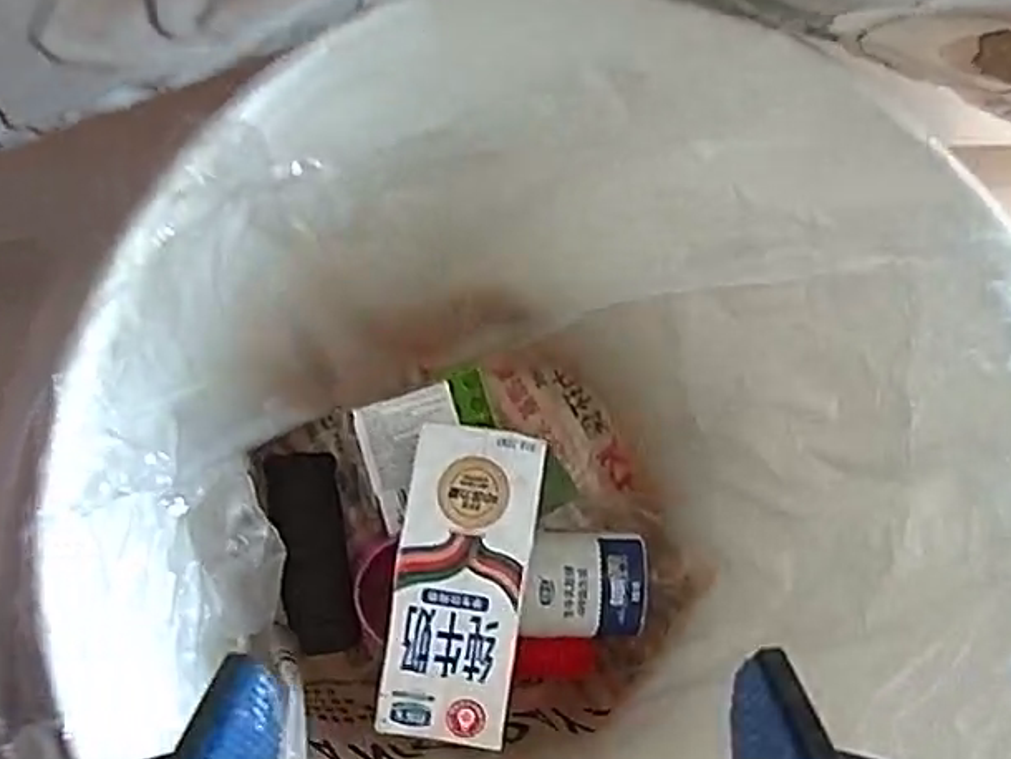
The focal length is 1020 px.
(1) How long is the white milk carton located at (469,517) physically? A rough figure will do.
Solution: 12 centimetres
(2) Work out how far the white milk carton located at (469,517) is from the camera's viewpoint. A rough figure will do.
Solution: 38 centimetres
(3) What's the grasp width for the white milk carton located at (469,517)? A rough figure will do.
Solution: 5 centimetres
